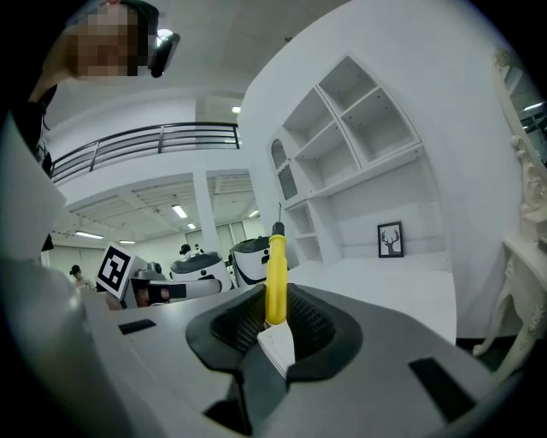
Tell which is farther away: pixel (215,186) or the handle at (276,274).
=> Pixel (215,186).
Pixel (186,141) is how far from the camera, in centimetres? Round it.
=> 208 cm.
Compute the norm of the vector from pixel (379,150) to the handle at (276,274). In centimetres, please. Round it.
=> 94 cm.
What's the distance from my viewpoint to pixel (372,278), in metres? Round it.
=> 0.54 m.
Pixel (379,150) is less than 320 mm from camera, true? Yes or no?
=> No.
